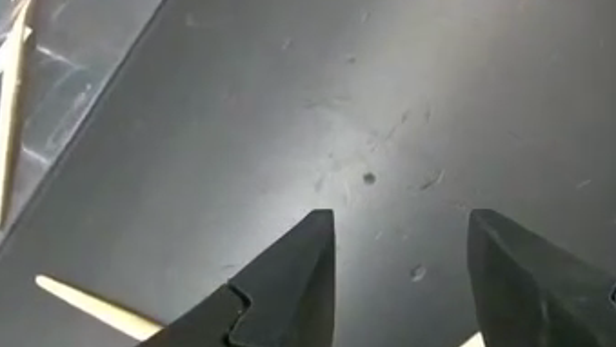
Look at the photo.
(1) What depth does the camera see the point at (606, 173) at?
A: 14.3 in
B: 4.4 in
C: 6.5 in
D: 9.7 in
Solution: D: 9.7 in
(2) Looking at this photo, what's the depth of the point at (591, 169)?
A: 15.3 in
B: 6.1 in
C: 9.7 in
Solution: C: 9.7 in
(3) Tell me how far into the scene the point at (440, 93) sits, measured from the camera.
A: 10.3 in
B: 5.8 in
Solution: A: 10.3 in
(4) Measure the straight-line distance from the point at (440, 93) to the point at (146, 226).
A: 5.7 in
B: 3.2 in
Solution: A: 5.7 in
(5) Report the depth value at the point at (326, 55).
A: 2.9 in
B: 1.5 in
C: 10.8 in
D: 5.6 in
Solution: C: 10.8 in
